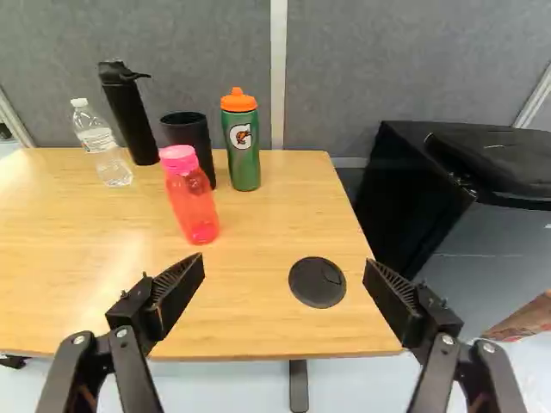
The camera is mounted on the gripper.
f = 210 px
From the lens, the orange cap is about 40.5 cm away.
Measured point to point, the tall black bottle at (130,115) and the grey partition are 81.0 cm apart.
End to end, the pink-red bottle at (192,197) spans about 18.3 cm.
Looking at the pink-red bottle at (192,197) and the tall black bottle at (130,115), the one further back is the tall black bottle.
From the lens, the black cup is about 41.2 cm away.
